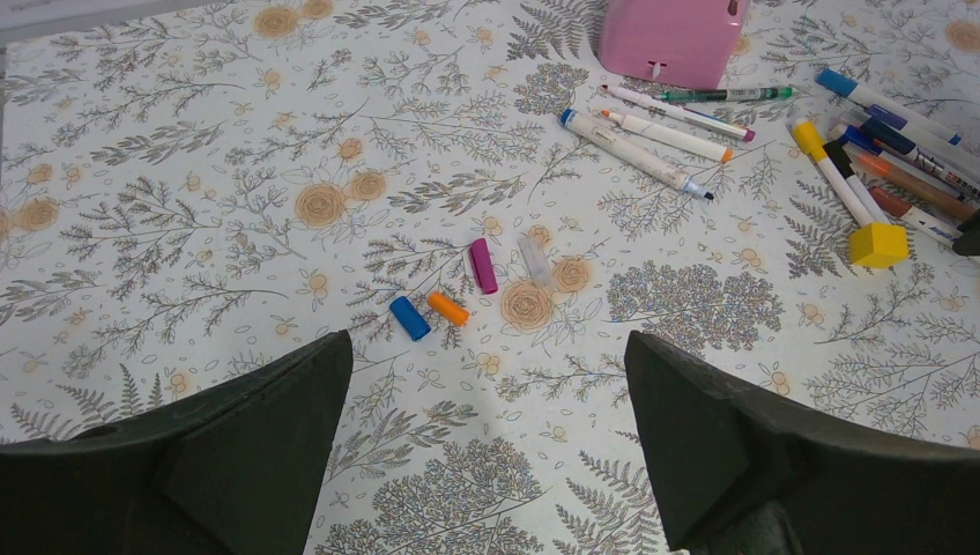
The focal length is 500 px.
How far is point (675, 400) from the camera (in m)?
0.109
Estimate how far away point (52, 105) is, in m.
0.425
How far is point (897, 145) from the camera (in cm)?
39.9
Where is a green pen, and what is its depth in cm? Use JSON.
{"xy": [685, 95], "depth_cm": 42.9}
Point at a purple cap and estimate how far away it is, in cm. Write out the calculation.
Position in the image: (484, 274)
Opposite edges: (475, 241), (489, 293)
Size in pixels = sqrt((489 - 475)**2 + (293 - 241)**2) = 54 px
Real size ~ 4.1 cm
Depth = focal length * real size / size in pixels = 500 * 4.1 / 54 = 38.0 cm
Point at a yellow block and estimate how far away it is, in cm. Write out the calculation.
Position in the image: (880, 242)
Opposite edges: (879, 223), (879, 267)
Size in pixels = 267 - 223 = 44 px
Real size ~ 3.3 cm
Depth = focal length * real size / size in pixels = 500 * 3.3 / 44 = 37.5 cm
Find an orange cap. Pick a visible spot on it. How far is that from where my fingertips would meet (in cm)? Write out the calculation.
Where the fingertips would meet: pixel (485, 345), depth ~ 14.9 cm
Orange cap: pixel (440, 303), depth ~ 35.9 cm
Forward = object depth - fingertip depth = 35.9 - 14.9 = 21.0 cm
Right of the fingertips ~ -3.5 cm
Down from the fingertips ~ -0.4 cm
Total distance = sqrt(forward**2 + right**2 + down**2) = sqrt(21.0**2 + (-3.5)**2 + (-0.4)**2) = 21.3 cm
